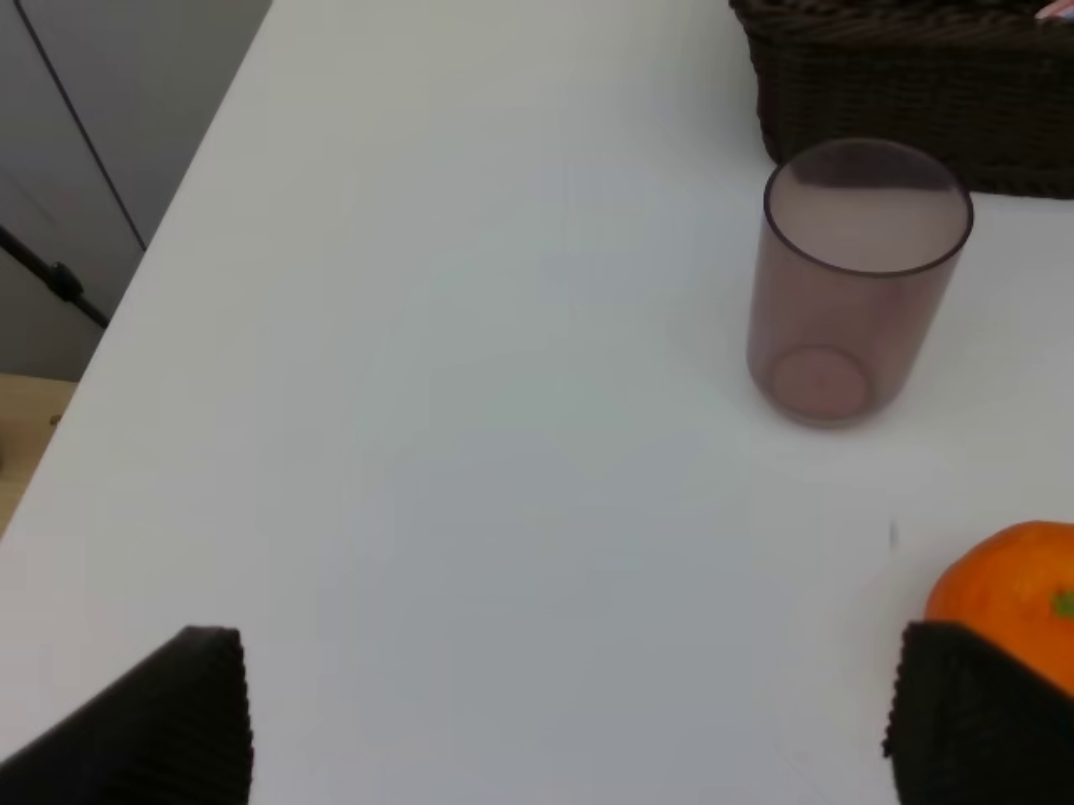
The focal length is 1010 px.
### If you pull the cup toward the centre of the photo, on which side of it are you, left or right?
Left

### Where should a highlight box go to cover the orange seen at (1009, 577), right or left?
Right

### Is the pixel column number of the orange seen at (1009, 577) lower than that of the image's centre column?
No

